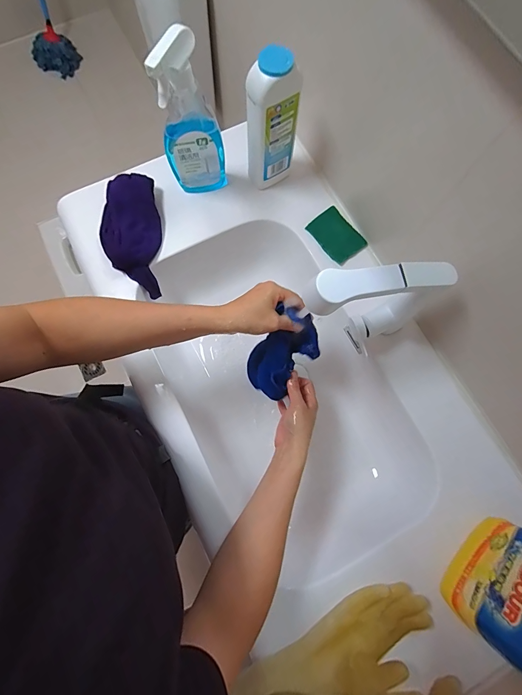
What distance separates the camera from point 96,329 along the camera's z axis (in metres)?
0.396

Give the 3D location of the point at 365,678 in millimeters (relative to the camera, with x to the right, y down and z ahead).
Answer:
(134, 424, 449)

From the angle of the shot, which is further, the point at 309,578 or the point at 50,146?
the point at 50,146

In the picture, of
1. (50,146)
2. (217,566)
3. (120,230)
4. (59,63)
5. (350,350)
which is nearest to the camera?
(217,566)

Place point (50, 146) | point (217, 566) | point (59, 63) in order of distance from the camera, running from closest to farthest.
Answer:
point (217, 566)
point (59, 63)
point (50, 146)

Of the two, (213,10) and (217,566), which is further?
(213,10)

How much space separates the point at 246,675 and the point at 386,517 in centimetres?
29.5

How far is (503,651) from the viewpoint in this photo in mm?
369

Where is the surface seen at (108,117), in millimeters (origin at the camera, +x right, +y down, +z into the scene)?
(-857, -1295, 1860)

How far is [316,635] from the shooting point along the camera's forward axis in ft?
1.571

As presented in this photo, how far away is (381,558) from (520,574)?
0.173m

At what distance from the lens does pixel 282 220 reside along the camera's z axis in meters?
0.634

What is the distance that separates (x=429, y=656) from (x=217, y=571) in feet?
1.186

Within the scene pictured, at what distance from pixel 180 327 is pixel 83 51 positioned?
2.160 meters

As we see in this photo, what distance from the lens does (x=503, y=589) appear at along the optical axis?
40.5 cm

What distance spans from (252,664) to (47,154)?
2365mm

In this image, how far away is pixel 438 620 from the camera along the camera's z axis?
21.83 inches

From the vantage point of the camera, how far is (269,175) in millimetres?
611

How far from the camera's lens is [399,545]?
518 mm

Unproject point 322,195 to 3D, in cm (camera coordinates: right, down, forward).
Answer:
(11.8, -29.1, 63.5)

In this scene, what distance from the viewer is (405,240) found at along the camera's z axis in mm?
593

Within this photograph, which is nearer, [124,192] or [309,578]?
[309,578]

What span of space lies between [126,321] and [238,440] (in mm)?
360
